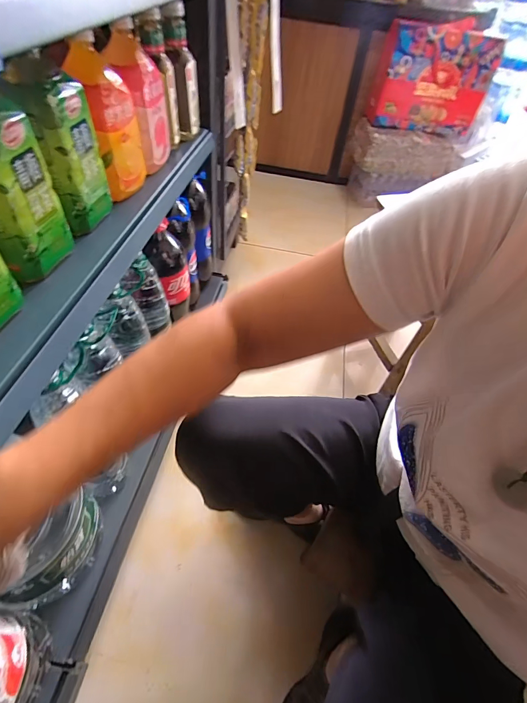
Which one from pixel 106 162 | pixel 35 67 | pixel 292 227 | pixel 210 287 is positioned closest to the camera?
pixel 35 67

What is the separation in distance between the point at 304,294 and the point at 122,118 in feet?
1.367

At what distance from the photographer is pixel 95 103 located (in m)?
0.443

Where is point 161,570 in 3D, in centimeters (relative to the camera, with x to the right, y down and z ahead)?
(-20.6, 44.2, 71.1)

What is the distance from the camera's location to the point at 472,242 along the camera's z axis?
205 mm

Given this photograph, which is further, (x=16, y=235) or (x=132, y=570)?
(x=132, y=570)

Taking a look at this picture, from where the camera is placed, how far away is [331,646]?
59.6cm

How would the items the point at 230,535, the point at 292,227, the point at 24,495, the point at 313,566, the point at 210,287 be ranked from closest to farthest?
the point at 24,495, the point at 313,566, the point at 230,535, the point at 210,287, the point at 292,227

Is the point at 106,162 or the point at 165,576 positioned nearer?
the point at 106,162

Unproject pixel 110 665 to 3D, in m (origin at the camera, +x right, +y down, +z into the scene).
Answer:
(-0.266, 0.546, 0.613)

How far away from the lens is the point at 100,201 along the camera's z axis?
0.498 m

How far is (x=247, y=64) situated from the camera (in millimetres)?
829

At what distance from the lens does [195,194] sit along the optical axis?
86.2cm

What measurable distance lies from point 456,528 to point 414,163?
177.9 centimetres

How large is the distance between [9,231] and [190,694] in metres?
0.762

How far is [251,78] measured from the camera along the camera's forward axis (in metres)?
0.858

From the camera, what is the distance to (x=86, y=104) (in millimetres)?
425

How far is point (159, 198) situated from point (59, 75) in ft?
0.759

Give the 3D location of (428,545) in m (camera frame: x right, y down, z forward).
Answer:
(0.170, 0.199, 0.362)

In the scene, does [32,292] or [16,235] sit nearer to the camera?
[16,235]

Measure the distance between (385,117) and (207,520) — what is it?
170.1cm

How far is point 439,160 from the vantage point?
1648 mm

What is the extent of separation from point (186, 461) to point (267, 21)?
0.949 metres
